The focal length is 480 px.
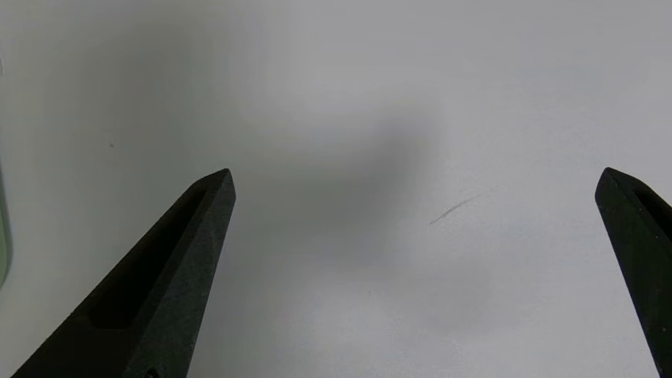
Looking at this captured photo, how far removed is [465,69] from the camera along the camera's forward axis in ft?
0.76

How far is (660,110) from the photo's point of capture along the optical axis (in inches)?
9.10

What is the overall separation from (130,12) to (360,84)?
11.1 centimetres

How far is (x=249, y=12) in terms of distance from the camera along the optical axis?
0.755ft

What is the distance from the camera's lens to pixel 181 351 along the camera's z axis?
8.5 centimetres

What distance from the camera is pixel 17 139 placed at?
22.5 cm

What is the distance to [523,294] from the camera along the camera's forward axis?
0.23 metres

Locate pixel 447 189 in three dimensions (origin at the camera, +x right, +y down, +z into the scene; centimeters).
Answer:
(5.4, 0.0, 22.7)

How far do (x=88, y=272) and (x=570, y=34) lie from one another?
258 millimetres

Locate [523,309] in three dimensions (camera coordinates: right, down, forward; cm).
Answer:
(9.2, 5.9, 22.5)

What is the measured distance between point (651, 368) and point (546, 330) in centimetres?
6.0

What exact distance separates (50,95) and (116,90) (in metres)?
0.03

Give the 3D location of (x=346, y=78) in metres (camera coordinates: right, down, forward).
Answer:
(0.006, -0.053, 0.229)

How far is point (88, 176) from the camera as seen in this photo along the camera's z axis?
0.739 ft

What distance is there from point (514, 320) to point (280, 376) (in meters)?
0.12

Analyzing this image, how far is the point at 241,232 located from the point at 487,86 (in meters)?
0.14

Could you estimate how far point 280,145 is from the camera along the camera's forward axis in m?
0.23

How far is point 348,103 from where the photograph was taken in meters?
0.23
